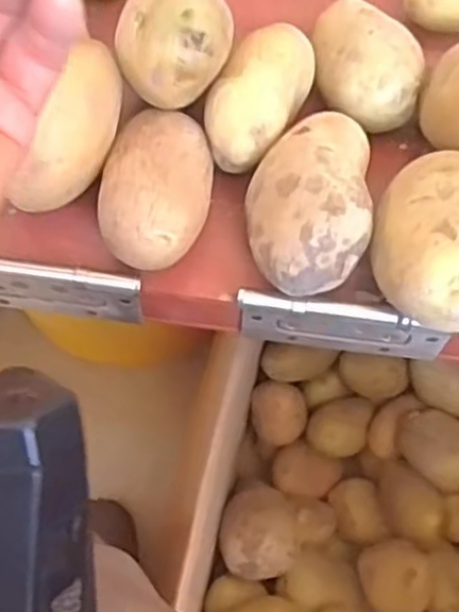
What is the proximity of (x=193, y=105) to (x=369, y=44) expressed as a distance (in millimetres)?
88

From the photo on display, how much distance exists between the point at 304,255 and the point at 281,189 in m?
0.033

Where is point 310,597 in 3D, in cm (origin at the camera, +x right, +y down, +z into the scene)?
(6.2, 22.3, 55.9)

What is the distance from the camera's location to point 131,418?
0.810 metres

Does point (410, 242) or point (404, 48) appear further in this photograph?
point (404, 48)

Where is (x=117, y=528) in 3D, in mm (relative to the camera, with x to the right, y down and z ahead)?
(-101, 200, 653)

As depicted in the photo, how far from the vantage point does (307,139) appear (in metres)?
0.332

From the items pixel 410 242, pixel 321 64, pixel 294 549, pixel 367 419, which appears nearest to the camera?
pixel 410 242

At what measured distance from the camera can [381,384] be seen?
1.996ft

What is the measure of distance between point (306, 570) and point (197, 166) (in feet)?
1.231

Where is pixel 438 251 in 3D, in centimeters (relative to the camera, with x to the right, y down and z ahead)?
(8.3, -2.2, 29.1)

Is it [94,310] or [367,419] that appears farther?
[367,419]

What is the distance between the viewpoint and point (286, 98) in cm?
34.4

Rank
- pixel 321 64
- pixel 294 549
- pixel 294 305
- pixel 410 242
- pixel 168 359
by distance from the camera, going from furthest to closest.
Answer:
pixel 168 359 > pixel 294 549 > pixel 321 64 > pixel 294 305 > pixel 410 242

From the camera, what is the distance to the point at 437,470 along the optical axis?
1.897ft

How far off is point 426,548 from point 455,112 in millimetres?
360

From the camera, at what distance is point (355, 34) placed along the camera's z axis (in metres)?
0.354

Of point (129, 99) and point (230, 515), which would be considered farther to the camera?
point (230, 515)

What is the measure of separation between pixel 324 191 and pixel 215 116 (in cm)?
6.8

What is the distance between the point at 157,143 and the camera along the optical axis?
1.086 ft

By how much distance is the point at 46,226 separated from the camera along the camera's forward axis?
0.364m

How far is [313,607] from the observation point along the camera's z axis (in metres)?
0.546

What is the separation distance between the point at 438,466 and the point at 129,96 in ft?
1.263
